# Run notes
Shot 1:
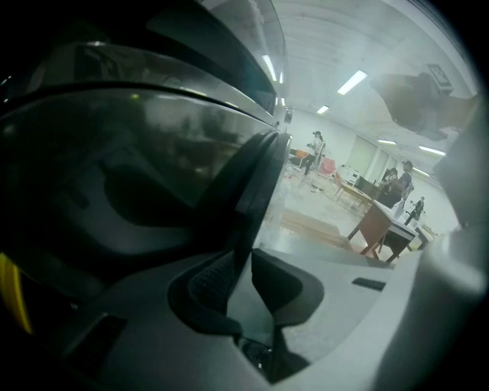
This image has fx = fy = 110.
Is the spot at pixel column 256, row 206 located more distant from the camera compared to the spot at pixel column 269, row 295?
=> Yes.
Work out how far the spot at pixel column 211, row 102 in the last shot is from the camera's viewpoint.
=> ~50 mm.
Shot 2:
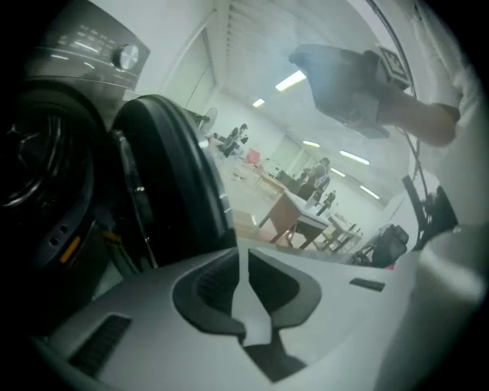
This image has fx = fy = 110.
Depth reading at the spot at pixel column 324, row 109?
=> ~162 mm.
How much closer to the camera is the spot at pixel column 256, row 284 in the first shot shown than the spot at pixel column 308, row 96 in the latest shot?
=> 2320 mm.
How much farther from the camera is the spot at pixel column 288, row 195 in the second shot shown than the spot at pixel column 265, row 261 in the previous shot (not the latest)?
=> 1268 mm.
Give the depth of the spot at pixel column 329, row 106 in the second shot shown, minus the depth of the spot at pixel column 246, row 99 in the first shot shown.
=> 78 mm.
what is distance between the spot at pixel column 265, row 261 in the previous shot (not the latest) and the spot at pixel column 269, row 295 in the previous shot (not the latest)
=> ~32 mm.
